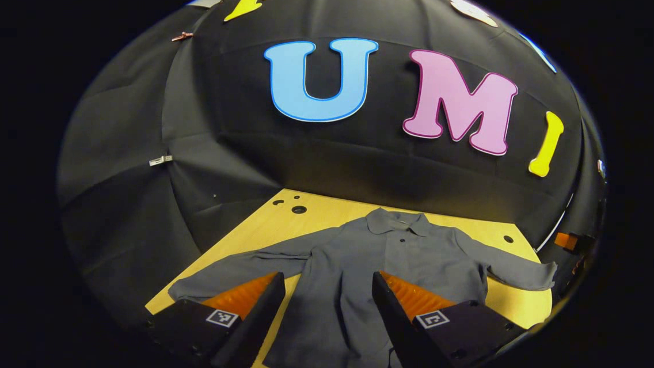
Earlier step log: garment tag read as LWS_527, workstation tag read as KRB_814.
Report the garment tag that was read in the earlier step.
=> LWS_527
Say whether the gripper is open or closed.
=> The gripper is open.
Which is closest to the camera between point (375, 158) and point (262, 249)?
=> Point (262, 249).
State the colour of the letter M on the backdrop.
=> The letter M is pink.
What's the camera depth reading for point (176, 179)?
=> 588 millimetres from the camera.
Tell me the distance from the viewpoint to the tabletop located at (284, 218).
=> Maybe 595 millimetres.
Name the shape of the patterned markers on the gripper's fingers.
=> Square
